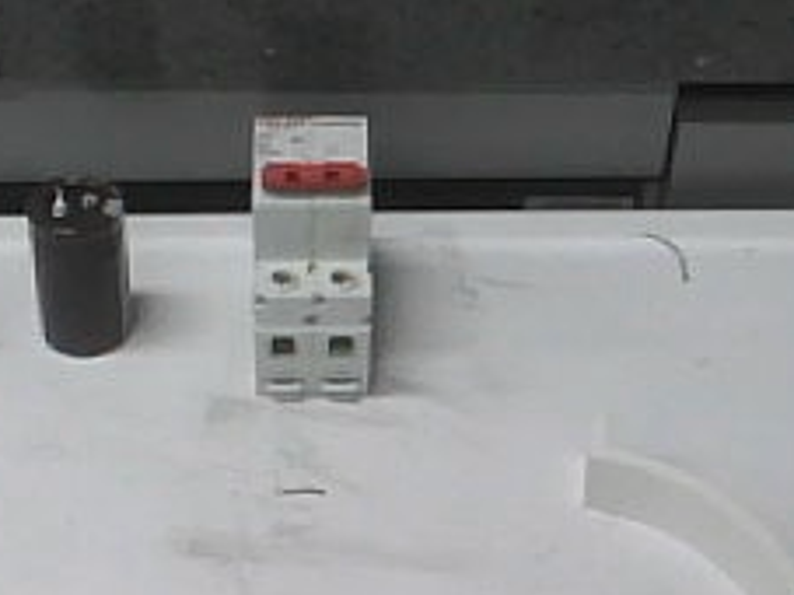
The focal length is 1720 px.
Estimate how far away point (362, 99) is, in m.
0.582
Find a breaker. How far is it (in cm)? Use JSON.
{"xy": [309, 162], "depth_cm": 50.3}
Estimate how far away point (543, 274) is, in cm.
57.7
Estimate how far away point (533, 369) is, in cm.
54.1
